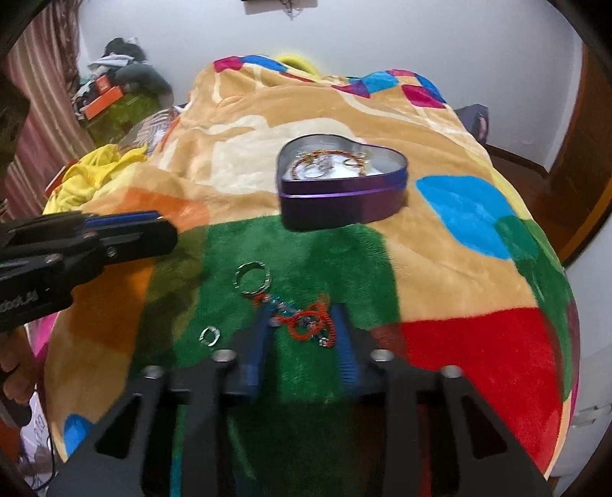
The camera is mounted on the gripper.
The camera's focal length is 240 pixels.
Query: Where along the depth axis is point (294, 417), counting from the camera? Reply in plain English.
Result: The camera is 8.6 centimeters from point (294, 417).
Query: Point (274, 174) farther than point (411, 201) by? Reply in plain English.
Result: About 4.1 centimeters.
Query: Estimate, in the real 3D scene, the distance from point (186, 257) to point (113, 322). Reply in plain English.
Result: Roughly 6.8 centimeters in a straight line.
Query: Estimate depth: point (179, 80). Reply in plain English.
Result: That's 118.5 centimeters.
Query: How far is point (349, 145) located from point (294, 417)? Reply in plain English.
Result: 19.5 centimeters or so.
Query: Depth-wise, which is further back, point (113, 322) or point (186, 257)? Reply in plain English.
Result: Point (186, 257) is more distant.
